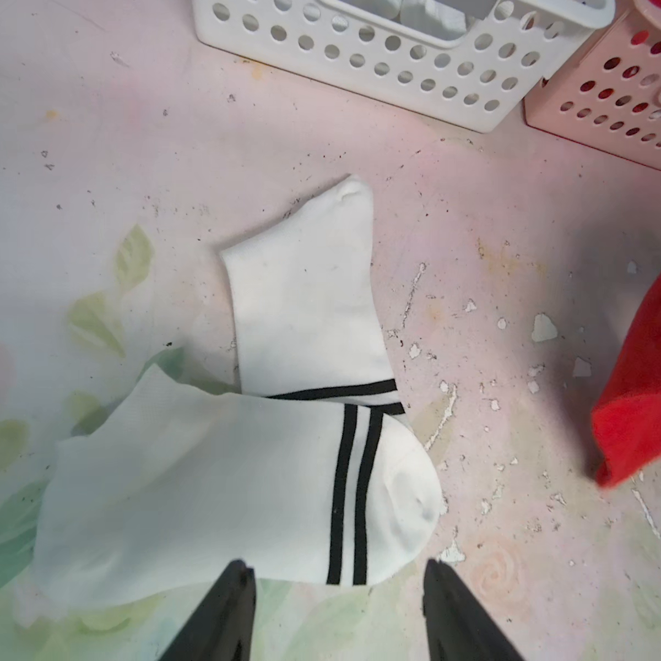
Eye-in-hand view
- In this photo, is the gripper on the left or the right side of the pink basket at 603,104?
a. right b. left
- b
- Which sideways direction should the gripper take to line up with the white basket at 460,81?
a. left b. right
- b
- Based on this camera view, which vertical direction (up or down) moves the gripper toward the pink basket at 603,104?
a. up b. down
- a
